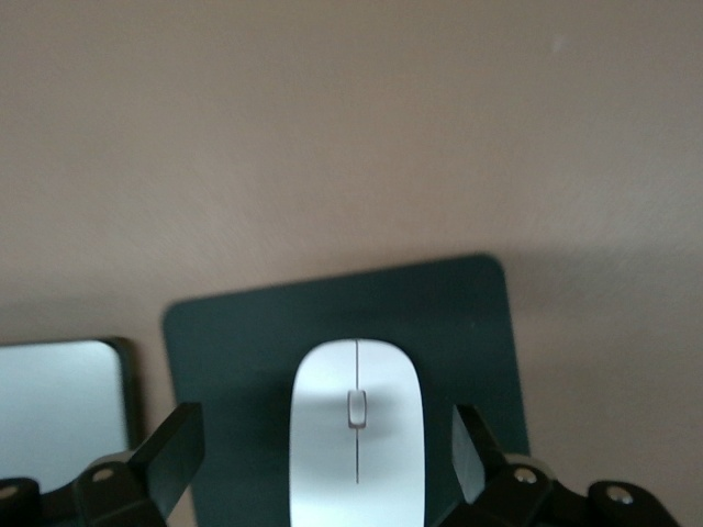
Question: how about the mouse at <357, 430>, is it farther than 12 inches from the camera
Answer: No

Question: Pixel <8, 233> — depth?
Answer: 19.7 centimeters

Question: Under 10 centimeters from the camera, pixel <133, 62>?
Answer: No

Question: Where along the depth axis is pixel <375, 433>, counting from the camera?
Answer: 18.2 centimeters

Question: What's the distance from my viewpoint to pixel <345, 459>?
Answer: 18.1 centimeters

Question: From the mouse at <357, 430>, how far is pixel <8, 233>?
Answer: 18.5 centimeters

